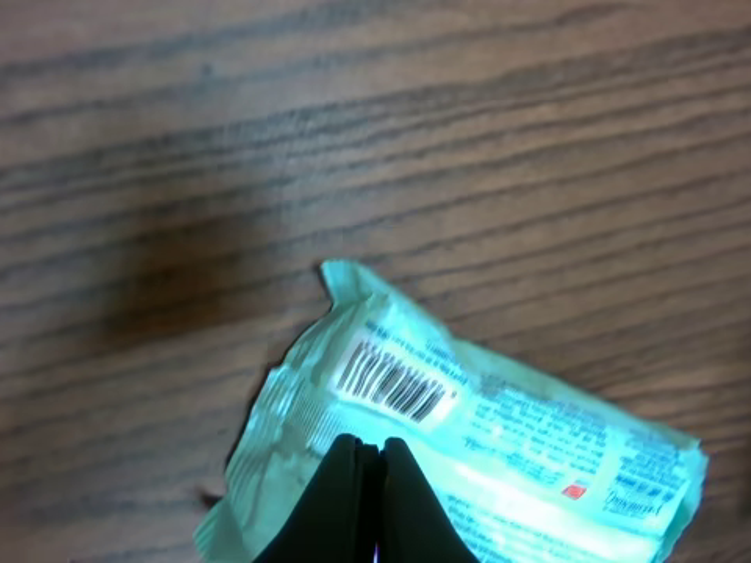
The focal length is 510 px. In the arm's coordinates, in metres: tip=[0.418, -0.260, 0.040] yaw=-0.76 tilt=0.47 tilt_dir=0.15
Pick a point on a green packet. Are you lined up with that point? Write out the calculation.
Green packet: pixel (564, 477)
Spot straight below the gripper: (333, 418)
Offset right in the image ≈ 0.058 m
Offset up in the image ≈ -0.019 m
Image right, in the arm's axes = (cos(yaw), sin(yaw)) = (cos(-0.76), sin(-0.76)) = (0.725, -0.689)
Image up, in the arm's axes = (-sin(yaw), cos(yaw)) = (0.689, 0.725)
Move = offset right * image right + offset up * image up = 0.058 * (0.725, -0.689) + (-0.019) * (0.689, 0.725) = (0.029, -0.054) m
New position = tip + move = (0.418, -0.260) + (0.029, -0.054) = (0.447, -0.314) m
Length of the move = sqrt(0.029^2 + (-0.054)^2) = 0.061 m
Lined up (within 0.02 m)? 0.061 >= 0.02, so no
